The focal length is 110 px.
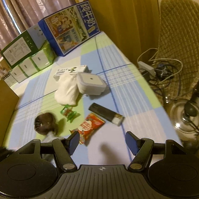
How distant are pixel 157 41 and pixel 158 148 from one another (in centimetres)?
96.1

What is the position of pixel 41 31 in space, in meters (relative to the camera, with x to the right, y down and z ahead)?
(-0.325, -0.381, 0.499)

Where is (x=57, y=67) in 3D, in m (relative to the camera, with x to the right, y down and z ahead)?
(-0.187, -0.142, 0.472)

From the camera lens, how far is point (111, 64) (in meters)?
0.36

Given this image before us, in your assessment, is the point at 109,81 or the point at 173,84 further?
the point at 173,84

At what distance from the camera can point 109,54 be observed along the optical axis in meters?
0.41

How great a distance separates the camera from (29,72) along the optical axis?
515mm

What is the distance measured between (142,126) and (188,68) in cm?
55.1

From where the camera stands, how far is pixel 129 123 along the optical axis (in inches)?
8.48

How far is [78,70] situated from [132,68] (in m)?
0.16

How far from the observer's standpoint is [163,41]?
630 mm

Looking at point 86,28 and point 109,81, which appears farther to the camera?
point 86,28

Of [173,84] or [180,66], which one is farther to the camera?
[173,84]

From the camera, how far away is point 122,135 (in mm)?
205

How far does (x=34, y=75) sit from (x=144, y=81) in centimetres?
51.3

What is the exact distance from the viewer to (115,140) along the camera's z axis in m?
0.20

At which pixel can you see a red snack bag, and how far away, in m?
(89,126), 0.221 m

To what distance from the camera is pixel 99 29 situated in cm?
64.2
